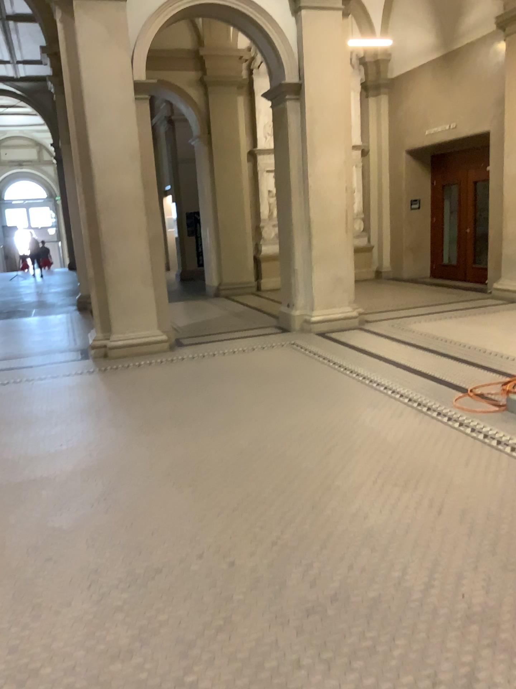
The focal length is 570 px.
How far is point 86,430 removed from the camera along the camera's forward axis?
4.38 m

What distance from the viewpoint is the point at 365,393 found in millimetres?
4910

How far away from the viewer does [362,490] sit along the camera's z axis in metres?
3.23

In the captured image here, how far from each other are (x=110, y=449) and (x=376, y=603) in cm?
229

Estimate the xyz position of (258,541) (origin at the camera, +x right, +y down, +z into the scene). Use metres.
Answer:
(0.01, 0.98, 2.77)

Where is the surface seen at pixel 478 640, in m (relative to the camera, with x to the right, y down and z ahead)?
(0.80, 1.09, 2.06)

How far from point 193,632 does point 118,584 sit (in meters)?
0.48

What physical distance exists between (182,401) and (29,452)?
1377 mm

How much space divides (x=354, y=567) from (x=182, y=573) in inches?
29.9

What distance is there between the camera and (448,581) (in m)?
2.38

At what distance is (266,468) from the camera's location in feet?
11.7

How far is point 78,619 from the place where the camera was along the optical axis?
7.46ft

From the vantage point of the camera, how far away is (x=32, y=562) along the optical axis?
2.68 m

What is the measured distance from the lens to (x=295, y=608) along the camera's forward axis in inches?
89.5

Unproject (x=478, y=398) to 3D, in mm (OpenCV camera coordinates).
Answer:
(1760, 487, 4559)

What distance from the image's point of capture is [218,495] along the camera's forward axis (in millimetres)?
3260

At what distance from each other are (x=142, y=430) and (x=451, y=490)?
2264 mm
